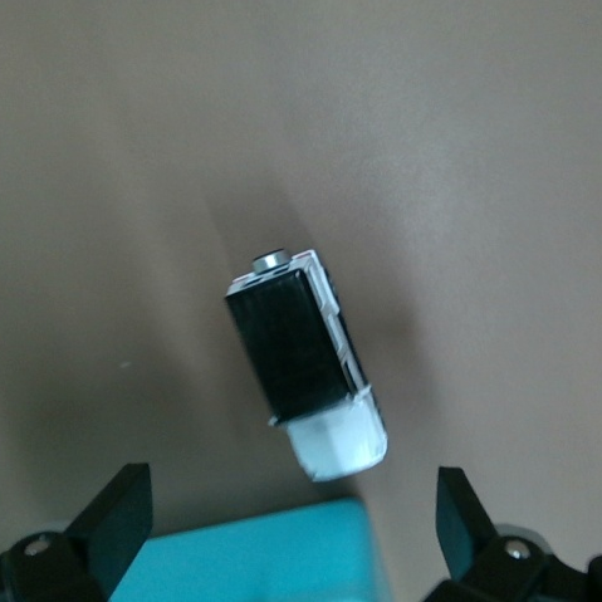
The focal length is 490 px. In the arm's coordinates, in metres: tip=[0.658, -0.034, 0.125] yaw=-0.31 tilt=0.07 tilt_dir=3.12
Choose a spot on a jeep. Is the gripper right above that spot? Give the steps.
Jeep: at (304, 363)
Spot straight below the gripper: (316, 408)
Gap right in the image ≈ -0.005 m
Gap up in the image ≈ 0.023 m
Image right, in the arm's axes = (cos(yaw), sin(yaw)) = (cos(-0.31), sin(-0.31)) = (0.952, -0.305)
Image up, in the arm's axes = (-sin(yaw), cos(yaw)) = (0.305, 0.952)
Move = gap right * image right + gap up * image up = -0.005 * (0.952, -0.305) + 0.023 * (0.305, 0.952) = (0.002, 0.023) m
Target = tip + move = (0.658, -0.034) + (0.002, 0.023) = (0.660, -0.011) m
Distance to move = sqrt(0.002^2 + 0.023^2) = 0.023 m
Lined up (within 0.02 m)? 0.023 >= 0.02, so no
